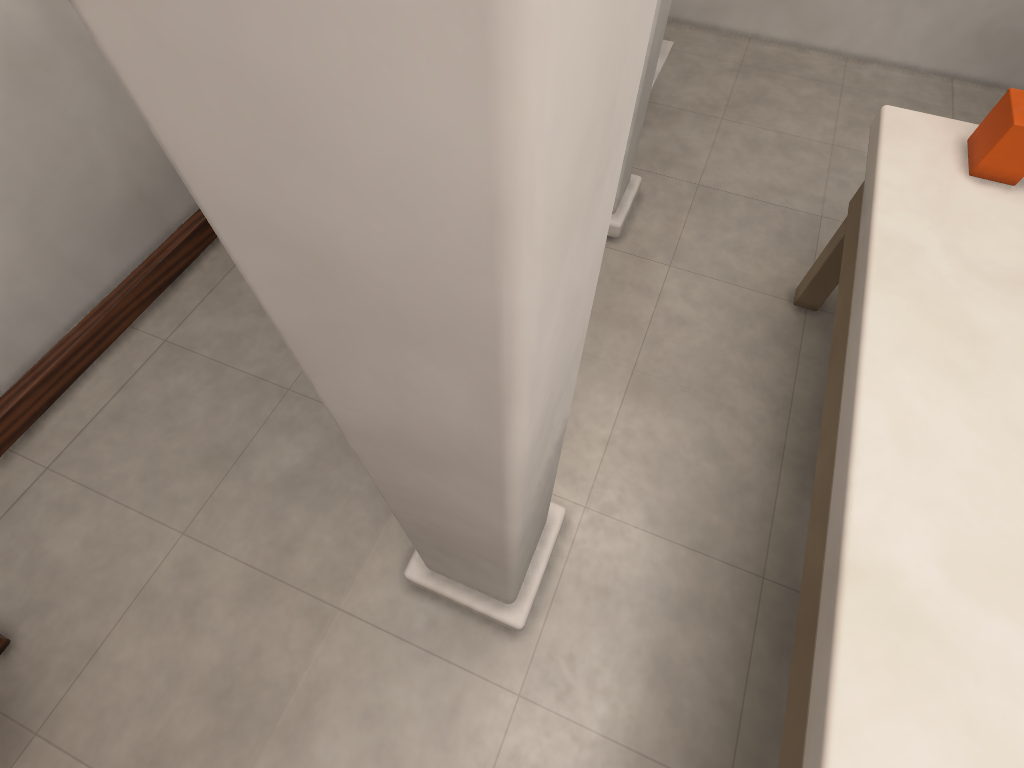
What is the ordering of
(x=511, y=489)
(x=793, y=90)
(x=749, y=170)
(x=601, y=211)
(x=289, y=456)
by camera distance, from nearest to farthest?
(x=601, y=211) < (x=511, y=489) < (x=289, y=456) < (x=749, y=170) < (x=793, y=90)

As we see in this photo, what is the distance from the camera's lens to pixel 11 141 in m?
1.773

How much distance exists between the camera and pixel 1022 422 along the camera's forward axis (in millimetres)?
1091

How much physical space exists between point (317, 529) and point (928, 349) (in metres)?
1.776

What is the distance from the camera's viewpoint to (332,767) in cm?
141.9

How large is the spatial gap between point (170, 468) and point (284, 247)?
1.813 meters

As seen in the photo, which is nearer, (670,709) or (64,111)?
(670,709)

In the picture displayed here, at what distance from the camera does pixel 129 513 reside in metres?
1.772

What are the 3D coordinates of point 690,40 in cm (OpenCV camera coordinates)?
(114.3, -219.9, 335.8)

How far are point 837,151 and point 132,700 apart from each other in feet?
12.335

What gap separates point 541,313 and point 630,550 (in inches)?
58.48

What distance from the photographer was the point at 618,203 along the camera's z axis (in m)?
2.395

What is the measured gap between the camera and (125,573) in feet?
5.488

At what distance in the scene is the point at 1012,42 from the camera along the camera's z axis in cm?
292.3

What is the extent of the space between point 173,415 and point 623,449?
65.97 inches

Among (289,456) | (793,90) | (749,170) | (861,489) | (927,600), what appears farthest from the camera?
(793,90)

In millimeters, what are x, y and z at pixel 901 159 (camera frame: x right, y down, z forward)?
(1135, -654, 1529)

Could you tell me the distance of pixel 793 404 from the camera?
6.562 feet

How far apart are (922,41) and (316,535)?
13.661ft

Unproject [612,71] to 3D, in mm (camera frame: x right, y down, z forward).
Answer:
(68, -211, 355)

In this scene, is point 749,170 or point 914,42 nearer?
point 749,170

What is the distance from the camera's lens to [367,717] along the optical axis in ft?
4.848

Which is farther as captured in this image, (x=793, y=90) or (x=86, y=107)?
(x=793, y=90)
